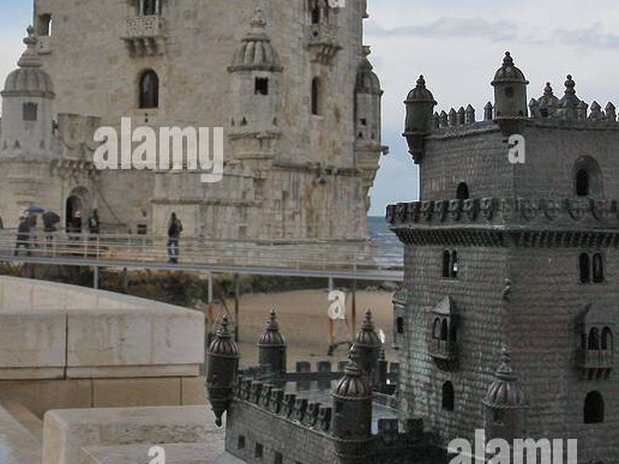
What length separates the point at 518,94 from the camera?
145 inches

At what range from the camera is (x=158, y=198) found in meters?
32.3

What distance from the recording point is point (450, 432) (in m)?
3.78

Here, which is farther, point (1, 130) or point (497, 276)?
point (1, 130)

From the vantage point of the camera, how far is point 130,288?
30.0 metres

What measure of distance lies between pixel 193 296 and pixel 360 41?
49.1 ft

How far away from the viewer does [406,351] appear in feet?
13.5

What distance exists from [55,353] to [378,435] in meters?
7.97

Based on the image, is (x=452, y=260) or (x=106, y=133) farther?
(x=106, y=133)

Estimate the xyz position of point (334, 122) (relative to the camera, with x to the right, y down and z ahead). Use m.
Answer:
(0.83, -3.90, 39.41)

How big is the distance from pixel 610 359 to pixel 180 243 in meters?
26.3

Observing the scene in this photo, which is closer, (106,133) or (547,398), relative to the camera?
(547,398)

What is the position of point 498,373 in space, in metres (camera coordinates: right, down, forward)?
(0.58, 0.44, 3.53)

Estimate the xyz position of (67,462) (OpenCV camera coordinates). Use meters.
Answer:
(-1.36, 1.30, 6.09)

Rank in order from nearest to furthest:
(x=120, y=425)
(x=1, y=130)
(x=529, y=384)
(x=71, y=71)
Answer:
(x=529, y=384)
(x=120, y=425)
(x=1, y=130)
(x=71, y=71)

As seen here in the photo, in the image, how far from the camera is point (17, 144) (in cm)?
3186

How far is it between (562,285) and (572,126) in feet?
1.77

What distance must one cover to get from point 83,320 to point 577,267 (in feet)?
26.5

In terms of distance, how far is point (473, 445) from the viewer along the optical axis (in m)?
3.65

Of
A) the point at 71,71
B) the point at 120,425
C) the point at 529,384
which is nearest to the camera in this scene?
the point at 529,384

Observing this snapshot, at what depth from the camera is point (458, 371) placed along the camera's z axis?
377 centimetres

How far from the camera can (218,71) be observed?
3569 cm

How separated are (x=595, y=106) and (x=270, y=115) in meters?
30.5
